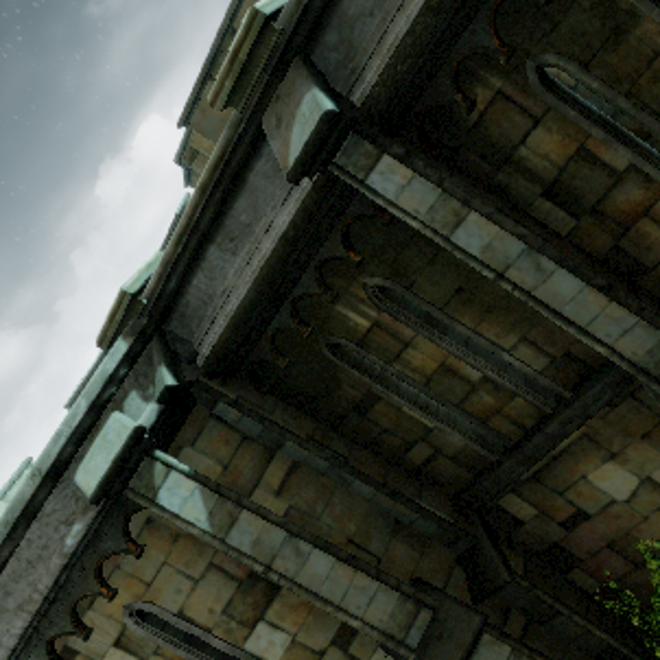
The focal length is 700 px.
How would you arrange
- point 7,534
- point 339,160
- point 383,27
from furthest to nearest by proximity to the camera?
point 7,534 → point 339,160 → point 383,27

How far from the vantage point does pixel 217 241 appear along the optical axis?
7.35 metres

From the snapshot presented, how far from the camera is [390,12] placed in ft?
18.3

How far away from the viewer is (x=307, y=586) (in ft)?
26.3

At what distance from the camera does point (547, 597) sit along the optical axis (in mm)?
8385

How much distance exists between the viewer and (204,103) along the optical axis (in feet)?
34.2

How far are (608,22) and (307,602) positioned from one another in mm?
6812

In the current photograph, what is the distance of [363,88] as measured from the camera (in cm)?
585

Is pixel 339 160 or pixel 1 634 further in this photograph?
pixel 1 634

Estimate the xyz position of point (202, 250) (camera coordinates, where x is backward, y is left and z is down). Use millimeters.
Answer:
(-7461, 1338, -863)

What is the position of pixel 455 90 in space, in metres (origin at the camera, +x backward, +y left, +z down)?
(-5.87, -1.09, -2.06)

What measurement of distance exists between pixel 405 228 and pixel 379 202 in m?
0.69

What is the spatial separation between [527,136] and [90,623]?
7.08 meters

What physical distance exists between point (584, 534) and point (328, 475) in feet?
10.4

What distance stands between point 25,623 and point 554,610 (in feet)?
19.9

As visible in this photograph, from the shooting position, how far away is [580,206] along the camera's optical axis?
20.6 feet

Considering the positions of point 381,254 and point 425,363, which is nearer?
point 381,254

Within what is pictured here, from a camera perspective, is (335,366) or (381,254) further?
(335,366)

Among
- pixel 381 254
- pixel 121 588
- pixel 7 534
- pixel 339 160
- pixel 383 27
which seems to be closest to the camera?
pixel 383 27

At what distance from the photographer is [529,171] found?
621 cm

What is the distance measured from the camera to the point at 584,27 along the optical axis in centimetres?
542

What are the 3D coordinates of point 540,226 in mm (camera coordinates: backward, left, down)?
(-6365, -1967, -974)

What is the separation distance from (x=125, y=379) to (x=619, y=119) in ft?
23.3
